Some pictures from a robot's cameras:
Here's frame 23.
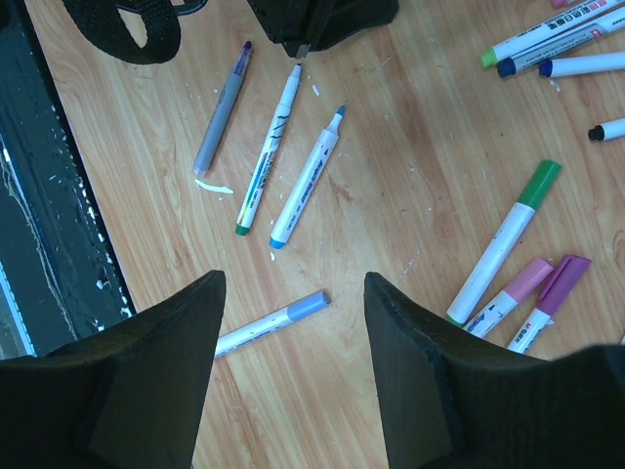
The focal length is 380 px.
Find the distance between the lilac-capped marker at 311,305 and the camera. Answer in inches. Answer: 10.9
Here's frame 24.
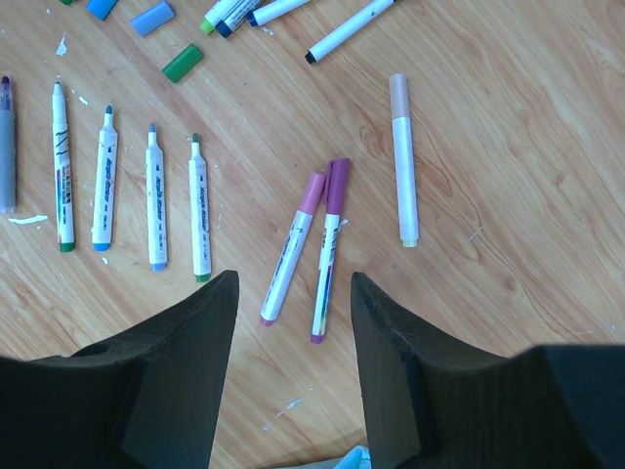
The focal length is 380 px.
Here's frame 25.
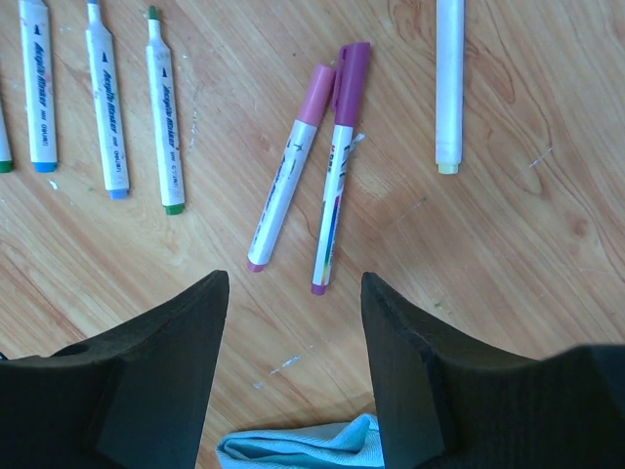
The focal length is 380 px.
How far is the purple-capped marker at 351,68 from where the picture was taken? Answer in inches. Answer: 7.5
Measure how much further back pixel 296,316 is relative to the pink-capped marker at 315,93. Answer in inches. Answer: 2.0
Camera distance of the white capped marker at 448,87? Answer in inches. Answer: 7.4
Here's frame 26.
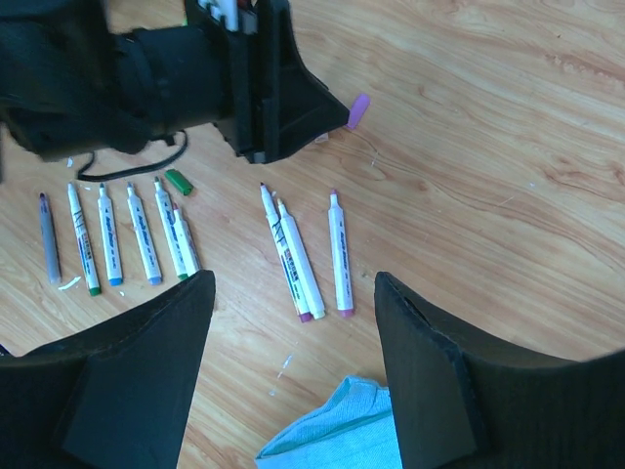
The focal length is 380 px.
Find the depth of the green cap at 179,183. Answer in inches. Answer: 14.8
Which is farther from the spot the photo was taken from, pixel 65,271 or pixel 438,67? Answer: pixel 65,271
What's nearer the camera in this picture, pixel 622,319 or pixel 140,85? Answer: pixel 140,85
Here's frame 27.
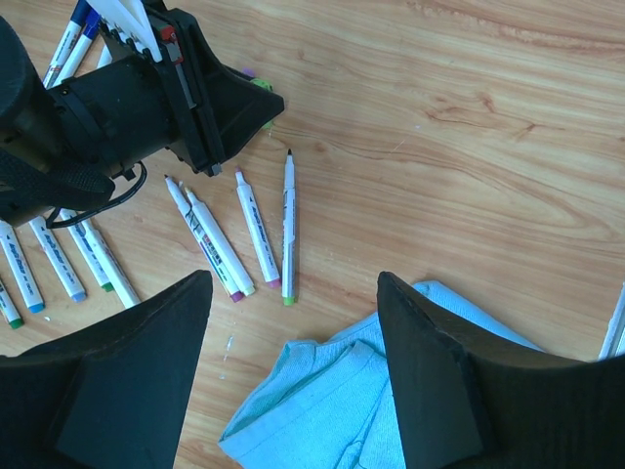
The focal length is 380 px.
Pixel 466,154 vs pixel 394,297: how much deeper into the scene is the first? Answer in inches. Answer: 7.5
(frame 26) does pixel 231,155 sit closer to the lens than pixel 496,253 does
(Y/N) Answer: N
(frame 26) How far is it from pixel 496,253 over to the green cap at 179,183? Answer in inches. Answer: 11.6
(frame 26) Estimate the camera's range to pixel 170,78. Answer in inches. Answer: 7.9
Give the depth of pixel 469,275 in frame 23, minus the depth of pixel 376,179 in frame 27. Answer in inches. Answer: -2.6
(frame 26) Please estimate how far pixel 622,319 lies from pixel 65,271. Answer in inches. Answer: 20.4
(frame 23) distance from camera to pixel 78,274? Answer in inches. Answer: 13.4
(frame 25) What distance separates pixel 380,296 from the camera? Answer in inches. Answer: 4.6
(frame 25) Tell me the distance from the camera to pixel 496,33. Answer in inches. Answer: 7.4
